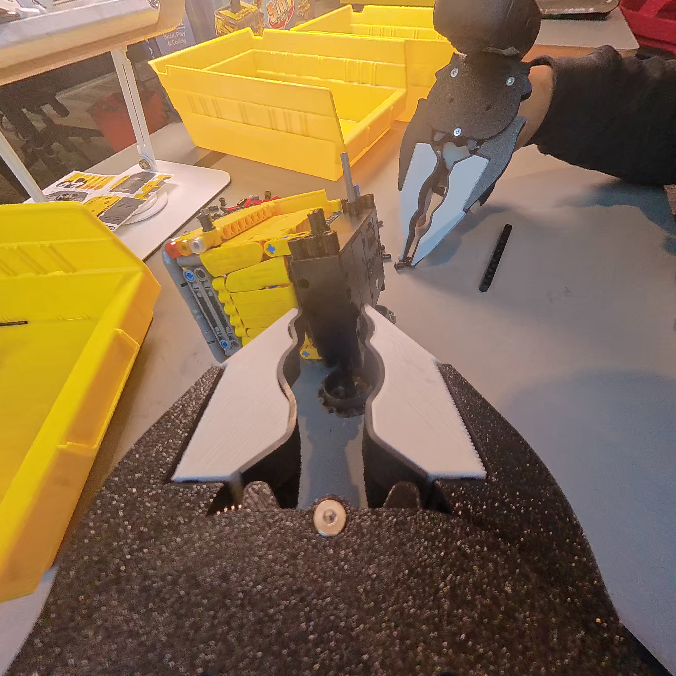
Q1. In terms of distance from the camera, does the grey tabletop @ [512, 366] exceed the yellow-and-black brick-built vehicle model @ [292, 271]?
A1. Yes

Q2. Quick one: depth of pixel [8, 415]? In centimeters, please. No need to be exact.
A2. 21 cm or so.

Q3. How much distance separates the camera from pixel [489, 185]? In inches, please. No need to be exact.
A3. 9 in, roughly.

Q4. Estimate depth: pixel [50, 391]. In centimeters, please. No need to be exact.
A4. 22 cm.

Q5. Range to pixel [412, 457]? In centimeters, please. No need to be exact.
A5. Maybe 7 cm.

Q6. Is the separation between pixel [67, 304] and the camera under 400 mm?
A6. Yes

